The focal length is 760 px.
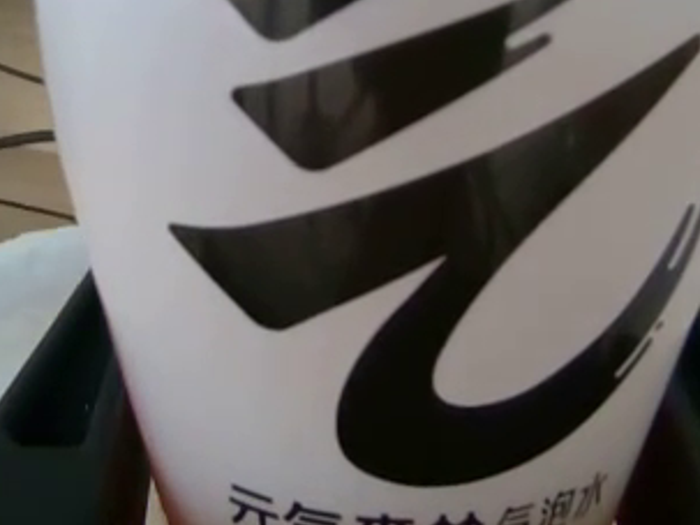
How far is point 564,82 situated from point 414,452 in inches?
1.36

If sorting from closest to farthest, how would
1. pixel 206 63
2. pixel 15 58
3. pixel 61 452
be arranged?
pixel 206 63, pixel 61 452, pixel 15 58

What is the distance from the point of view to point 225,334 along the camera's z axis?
0.065m

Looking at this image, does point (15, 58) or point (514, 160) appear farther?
point (15, 58)

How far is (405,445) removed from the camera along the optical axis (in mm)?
69

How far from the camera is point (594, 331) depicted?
0.067 metres

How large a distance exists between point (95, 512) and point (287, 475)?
20mm

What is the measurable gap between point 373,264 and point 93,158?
0.083 feet

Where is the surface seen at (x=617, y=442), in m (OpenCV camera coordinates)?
(0.027, 0.018, 0.078)

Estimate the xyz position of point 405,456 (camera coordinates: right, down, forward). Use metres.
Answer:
(0.005, 0.018, 0.069)

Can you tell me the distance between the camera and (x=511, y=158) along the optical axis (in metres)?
0.056

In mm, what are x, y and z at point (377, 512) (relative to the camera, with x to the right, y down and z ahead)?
(3, 24, 73)

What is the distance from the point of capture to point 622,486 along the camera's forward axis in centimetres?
8.8

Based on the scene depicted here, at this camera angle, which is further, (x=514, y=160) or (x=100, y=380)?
(x=100, y=380)

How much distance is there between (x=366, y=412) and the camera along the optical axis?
0.219ft

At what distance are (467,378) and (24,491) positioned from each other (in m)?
0.045

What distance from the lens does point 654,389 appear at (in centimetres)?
7.9

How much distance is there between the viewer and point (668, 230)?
2.55 inches

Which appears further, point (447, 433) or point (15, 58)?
point (15, 58)

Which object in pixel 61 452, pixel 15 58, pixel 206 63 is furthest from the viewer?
pixel 15 58

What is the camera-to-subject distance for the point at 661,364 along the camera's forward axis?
77 millimetres
